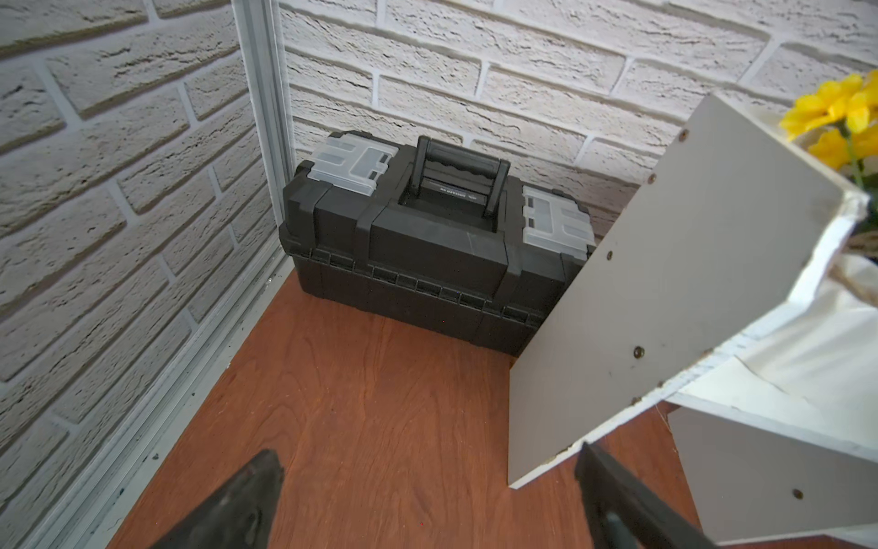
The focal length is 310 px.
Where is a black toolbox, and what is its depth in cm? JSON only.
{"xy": [404, 235], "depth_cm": 35.1}
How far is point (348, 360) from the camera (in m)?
0.42
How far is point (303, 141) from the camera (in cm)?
53.2
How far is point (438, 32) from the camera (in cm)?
39.8
